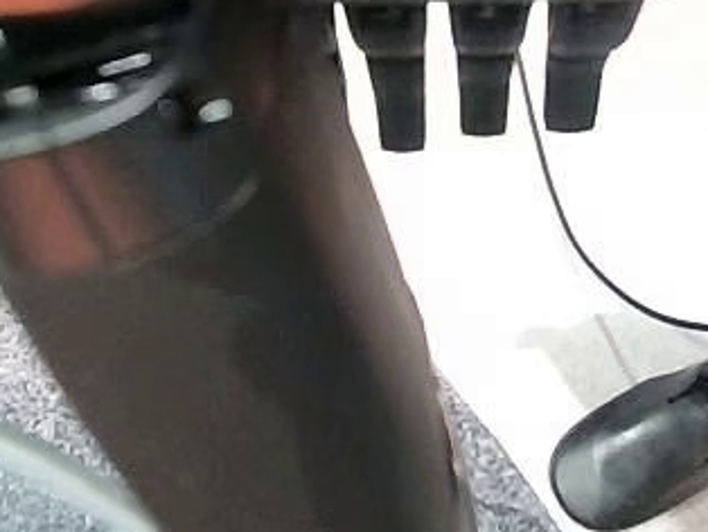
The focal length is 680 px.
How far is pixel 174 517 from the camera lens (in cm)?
7.6

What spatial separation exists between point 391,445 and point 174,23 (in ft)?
0.17

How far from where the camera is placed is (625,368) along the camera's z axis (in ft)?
1.85

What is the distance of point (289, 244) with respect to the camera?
64 mm

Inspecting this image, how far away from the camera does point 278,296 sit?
66 mm

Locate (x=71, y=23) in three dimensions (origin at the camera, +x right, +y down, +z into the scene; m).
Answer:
(-0.022, -0.019, 0.055)

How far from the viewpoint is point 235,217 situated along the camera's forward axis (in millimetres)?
61

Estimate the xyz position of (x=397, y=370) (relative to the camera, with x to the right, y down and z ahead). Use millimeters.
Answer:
(5, 12, 79)

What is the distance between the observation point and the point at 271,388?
0.229 ft

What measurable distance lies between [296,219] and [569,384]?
0.55 meters

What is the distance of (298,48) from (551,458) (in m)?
0.55

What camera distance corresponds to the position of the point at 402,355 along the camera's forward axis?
7.9 cm

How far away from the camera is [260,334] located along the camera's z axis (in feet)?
0.22

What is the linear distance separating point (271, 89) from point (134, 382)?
0.03m

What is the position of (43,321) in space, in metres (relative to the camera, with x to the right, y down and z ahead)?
(-0.026, 0.004, 0.063)

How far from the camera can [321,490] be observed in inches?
3.07

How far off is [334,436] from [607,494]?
0.53m
